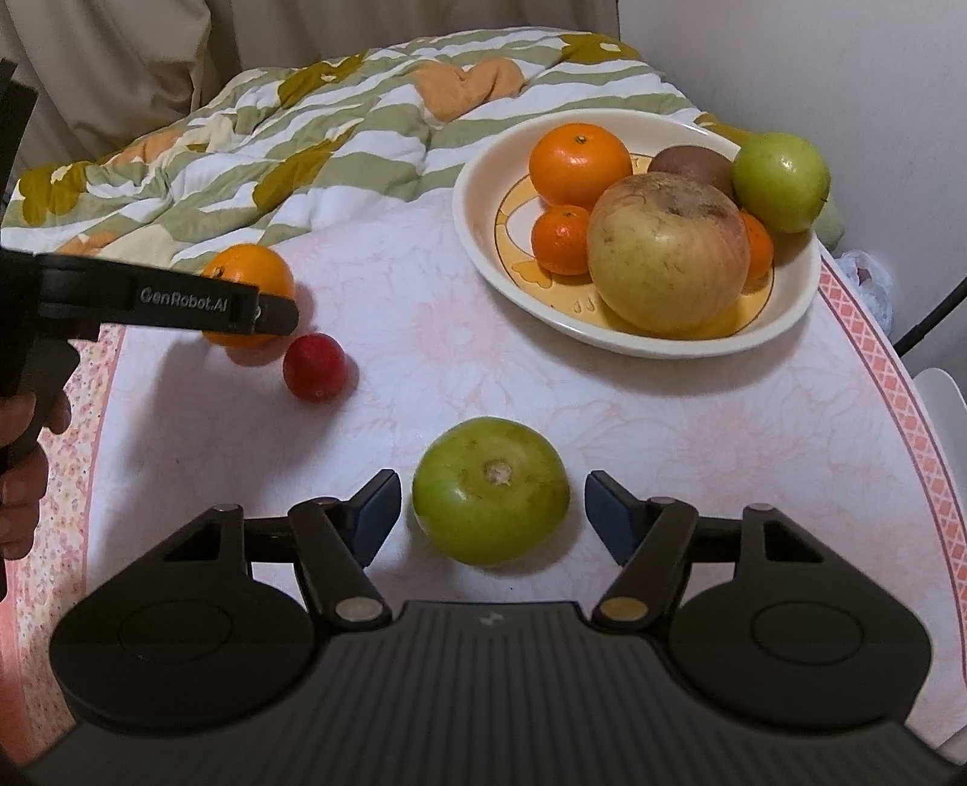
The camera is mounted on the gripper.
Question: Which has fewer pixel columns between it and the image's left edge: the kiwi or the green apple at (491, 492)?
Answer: the green apple

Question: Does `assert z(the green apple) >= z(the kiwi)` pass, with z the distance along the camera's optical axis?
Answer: no

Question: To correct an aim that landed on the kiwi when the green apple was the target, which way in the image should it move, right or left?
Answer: left

